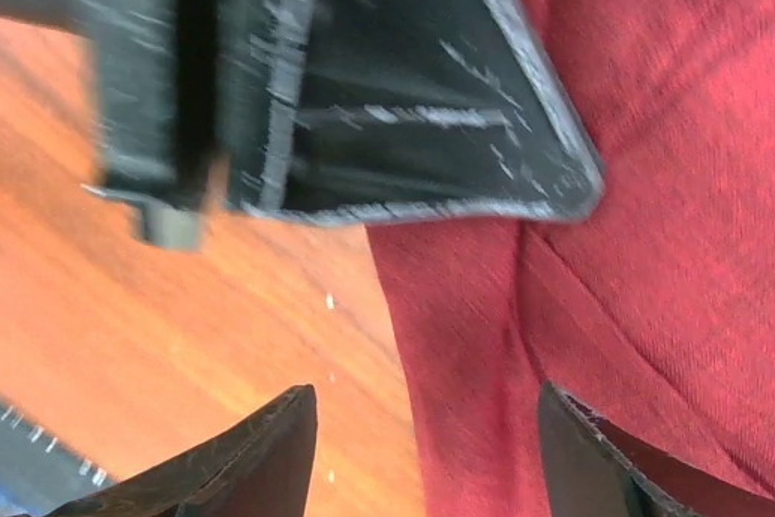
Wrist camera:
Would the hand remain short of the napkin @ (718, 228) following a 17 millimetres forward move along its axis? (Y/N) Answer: Y.
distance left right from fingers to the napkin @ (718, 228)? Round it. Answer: Right 8 centimetres.
